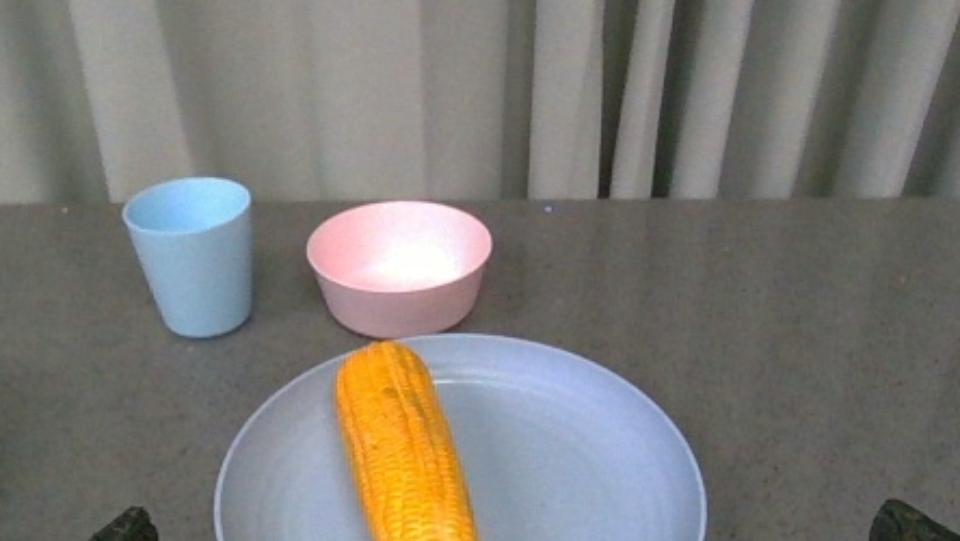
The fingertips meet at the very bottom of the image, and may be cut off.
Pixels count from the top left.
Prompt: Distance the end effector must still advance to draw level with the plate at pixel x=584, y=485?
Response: 25.2 centimeters ahead.

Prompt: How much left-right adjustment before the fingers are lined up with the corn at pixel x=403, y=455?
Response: For the corn at pixel x=403, y=455: 2.5 centimeters left.

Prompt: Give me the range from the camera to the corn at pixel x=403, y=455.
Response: 37.6 centimeters or so.

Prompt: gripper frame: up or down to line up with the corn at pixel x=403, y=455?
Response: You'd move down.

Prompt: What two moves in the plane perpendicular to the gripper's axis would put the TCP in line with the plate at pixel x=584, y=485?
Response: Shift 6.2 centimeters right and 20.5 centimeters down.

